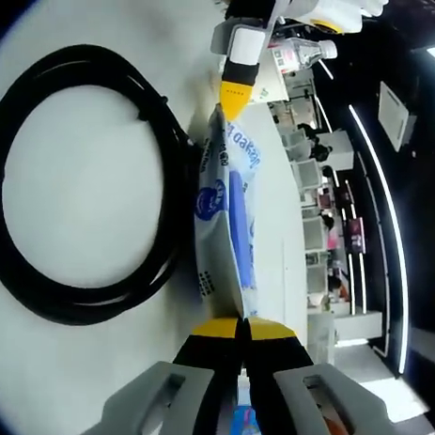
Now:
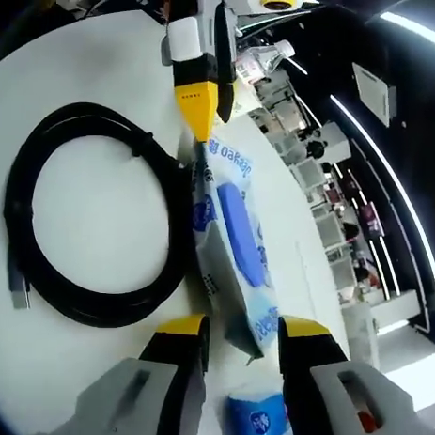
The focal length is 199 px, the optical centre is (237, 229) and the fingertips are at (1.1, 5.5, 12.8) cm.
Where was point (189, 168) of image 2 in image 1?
[199, 146]
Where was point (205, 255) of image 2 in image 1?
[206, 248]
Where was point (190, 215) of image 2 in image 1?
[193, 200]
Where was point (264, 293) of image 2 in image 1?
[249, 295]
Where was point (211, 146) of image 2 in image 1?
[227, 128]
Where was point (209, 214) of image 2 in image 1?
[219, 203]
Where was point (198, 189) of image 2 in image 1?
[209, 171]
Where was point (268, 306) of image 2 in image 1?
[250, 309]
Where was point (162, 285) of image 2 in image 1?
[141, 279]
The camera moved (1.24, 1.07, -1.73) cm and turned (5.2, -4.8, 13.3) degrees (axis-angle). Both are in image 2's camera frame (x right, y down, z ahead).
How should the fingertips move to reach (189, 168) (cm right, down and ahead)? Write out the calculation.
In image 1: (199, 146)
Lens distortion: too large to triangulate
Estimated depth ≈ 17.2 cm
Right of the camera ≈ -4.4 cm
Down from the camera ≈ -5.5 cm
From the fingertips = (right, down, depth) - fingertips = (-4.4, -5.5, 17.2) - (1.1, 5.5, 12.8) = (-5.5, -11.0, 4.4) cm
Between the fingers? no
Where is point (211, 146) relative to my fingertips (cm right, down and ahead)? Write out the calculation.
In image 1: (227, 128)
Lens distortion: too large to triangulate
Estimated depth ≈ 20.5 cm
Right of the camera ≈ -2.8 cm
Down from the camera ≈ -9.2 cm
From the fingertips = (right, down, depth) - fingertips = (-2.8, -9.2, 20.5) - (1.1, 5.5, 12.8) = (-3.9, -14.7, 7.7) cm
Between the fingers? no
